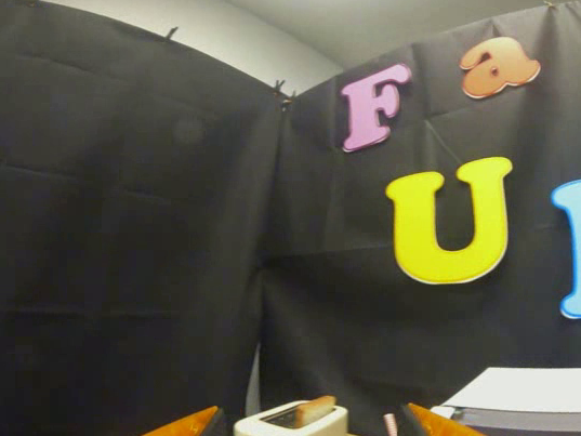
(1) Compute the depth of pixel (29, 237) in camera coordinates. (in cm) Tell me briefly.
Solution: About 66.1 centimetres from the camera.
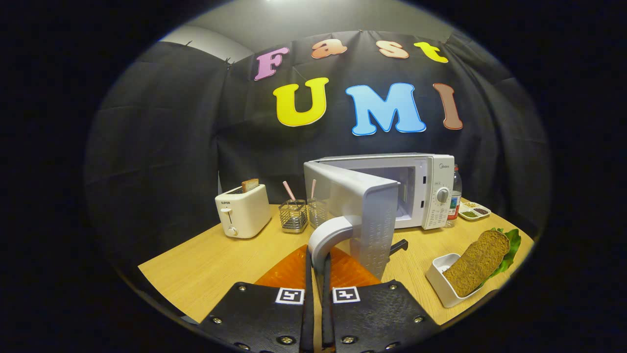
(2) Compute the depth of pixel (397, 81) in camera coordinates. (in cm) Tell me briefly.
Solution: About 55.3 centimetres from the camera.
